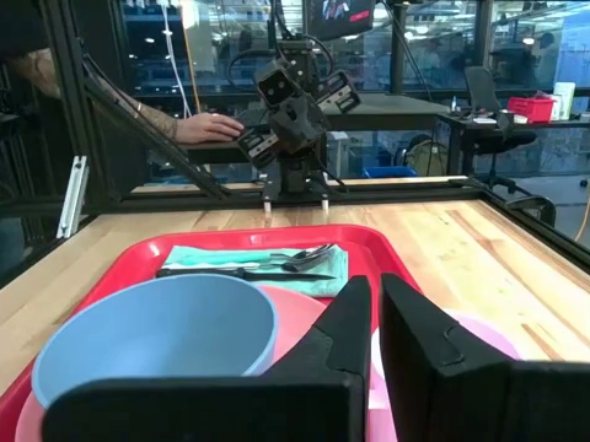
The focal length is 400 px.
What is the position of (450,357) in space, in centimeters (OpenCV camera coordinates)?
(2.4, 2.1, 5.9)

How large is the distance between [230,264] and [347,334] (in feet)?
1.50

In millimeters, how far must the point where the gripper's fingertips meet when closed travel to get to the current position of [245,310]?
220

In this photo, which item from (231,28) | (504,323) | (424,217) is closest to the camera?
(504,323)

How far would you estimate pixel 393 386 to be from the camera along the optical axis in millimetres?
81

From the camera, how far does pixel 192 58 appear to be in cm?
346.3

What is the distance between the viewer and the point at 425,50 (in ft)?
11.03

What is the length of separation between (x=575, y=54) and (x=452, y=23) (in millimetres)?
1219

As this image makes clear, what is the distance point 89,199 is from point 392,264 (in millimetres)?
571

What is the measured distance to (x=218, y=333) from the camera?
32.8 centimetres

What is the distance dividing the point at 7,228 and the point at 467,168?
9.265 ft

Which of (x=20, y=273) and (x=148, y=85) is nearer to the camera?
(x=20, y=273)

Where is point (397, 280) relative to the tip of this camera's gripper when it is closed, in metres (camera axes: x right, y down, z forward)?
(0.005, -0.004, -0.011)

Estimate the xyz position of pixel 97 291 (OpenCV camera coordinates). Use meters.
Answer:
(-0.209, 0.076, 0.442)

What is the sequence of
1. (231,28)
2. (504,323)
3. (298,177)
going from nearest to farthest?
(504,323)
(298,177)
(231,28)

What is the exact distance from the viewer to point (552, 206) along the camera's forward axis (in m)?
0.64

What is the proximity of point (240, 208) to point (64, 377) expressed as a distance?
504 millimetres

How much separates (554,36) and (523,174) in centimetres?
125.7

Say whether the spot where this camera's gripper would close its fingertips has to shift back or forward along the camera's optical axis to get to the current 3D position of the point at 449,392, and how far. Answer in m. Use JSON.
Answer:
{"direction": "back", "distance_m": 0.055}

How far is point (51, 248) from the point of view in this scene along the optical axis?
60.5 centimetres

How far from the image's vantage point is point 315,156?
737 mm

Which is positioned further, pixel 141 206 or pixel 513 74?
pixel 513 74

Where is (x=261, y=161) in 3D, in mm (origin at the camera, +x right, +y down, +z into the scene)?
(-49, -88, 599)

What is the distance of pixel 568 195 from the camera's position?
3298 mm

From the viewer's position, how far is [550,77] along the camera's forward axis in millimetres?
3464

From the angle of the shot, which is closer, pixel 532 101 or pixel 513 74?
pixel 532 101

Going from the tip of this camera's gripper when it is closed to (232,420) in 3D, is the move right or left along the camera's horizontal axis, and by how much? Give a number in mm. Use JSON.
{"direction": "left", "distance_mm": 26}
